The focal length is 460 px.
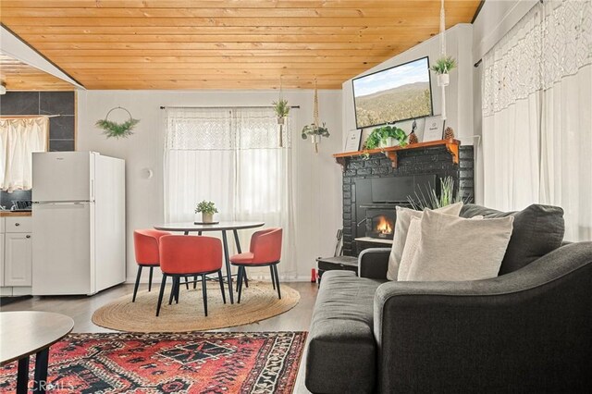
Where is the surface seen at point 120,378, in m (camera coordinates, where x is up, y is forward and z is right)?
(-1.02, 2.59, -0.99)

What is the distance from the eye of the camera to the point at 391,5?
3984 millimetres

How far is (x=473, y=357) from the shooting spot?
61.8 inches

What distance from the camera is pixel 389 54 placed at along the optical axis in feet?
16.0

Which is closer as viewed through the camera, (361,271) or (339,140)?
(361,271)

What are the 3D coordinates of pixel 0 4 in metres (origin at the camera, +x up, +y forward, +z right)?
(1.72, 4.08, -2.63)

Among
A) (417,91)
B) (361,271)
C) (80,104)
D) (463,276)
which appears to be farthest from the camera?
(80,104)

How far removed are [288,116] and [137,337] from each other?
335 centimetres

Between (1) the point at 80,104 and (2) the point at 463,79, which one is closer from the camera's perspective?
(2) the point at 463,79

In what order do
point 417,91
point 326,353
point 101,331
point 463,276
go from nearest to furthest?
point 326,353 → point 463,276 → point 101,331 → point 417,91

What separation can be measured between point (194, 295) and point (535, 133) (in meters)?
3.55

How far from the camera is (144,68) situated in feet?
17.3

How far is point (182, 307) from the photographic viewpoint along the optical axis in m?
4.30

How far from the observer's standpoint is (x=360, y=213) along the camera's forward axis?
17.4ft

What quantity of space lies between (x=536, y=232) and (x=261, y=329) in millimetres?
2263

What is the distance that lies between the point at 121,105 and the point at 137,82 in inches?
16.8

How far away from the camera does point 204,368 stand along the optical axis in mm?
2717

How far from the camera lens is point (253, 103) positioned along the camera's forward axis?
5.92m

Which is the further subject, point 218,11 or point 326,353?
point 218,11

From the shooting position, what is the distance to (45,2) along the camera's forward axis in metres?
4.06

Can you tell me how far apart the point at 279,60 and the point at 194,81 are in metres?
1.23

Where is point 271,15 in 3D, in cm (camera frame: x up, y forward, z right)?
(164, 415, -22)

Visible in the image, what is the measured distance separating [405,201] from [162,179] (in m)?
3.08
